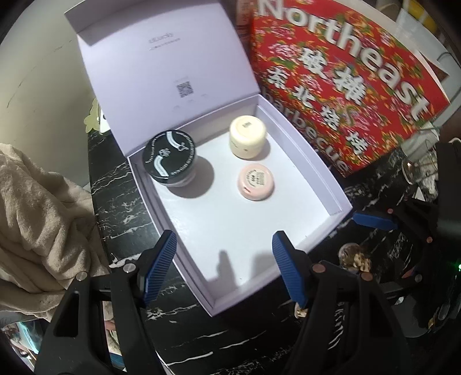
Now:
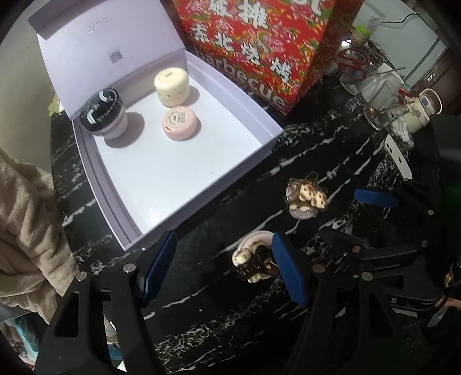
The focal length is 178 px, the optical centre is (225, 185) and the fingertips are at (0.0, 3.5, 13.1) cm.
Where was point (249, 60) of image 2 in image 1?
[326, 123]
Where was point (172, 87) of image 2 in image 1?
[252, 143]
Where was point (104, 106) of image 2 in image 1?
[176, 154]
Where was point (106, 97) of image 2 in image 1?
[178, 143]
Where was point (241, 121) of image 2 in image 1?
[311, 184]
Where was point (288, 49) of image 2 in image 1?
[372, 131]
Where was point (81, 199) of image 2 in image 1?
[136, 244]
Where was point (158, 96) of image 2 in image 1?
[231, 145]
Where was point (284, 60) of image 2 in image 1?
[363, 137]
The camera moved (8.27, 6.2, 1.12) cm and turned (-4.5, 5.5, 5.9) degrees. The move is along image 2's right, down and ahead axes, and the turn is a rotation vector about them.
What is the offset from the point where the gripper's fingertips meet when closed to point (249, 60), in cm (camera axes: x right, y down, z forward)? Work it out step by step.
Match in image 1: (326, 123)
Lens distortion: too large to triangulate
Depth by eye ~ 21.6 cm
Right of the camera ~ 3.7 cm
Down from the camera ~ -18.6 cm
Offset = (right, down, depth) - fingertips = (3.7, -18.6, 21.6) - (0.0, 3.5, 13.1) = (3.7, -22.1, 8.5) cm
Between the fingers? no
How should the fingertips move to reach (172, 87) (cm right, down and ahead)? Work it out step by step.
Match in image 1: (252, 143)
Lens distortion: too large to triangulate
Depth by eye ~ 21.7 cm
Right of the camera ~ -7.4 cm
Down from the camera ~ -13.8 cm
Offset = (right, down, depth) - fingertips = (-7.4, -13.8, 21.7) - (0.0, 3.5, 13.1) = (-7.4, -17.3, 8.6) cm
Between the fingers? no
